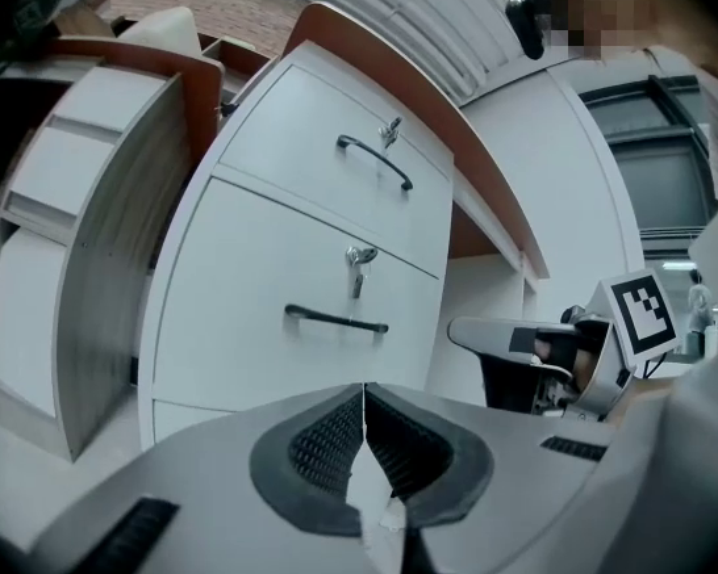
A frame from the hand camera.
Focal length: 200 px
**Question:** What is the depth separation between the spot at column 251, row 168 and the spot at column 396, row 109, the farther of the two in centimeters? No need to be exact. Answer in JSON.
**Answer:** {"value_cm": 10}

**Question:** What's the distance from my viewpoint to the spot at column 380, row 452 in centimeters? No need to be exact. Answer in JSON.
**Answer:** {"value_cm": 9}

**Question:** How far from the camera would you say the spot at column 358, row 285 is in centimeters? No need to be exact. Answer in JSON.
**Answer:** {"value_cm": 20}

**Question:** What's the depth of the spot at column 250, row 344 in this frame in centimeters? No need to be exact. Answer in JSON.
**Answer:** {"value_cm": 15}

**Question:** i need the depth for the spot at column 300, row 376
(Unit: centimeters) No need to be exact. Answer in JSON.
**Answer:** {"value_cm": 17}

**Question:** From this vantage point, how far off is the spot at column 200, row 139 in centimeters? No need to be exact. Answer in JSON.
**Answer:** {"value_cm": 36}

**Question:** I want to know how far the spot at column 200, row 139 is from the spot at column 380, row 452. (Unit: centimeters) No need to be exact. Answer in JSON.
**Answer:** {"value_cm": 68}

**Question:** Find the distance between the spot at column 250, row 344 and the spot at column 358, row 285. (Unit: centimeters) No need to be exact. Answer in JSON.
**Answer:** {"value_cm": 11}

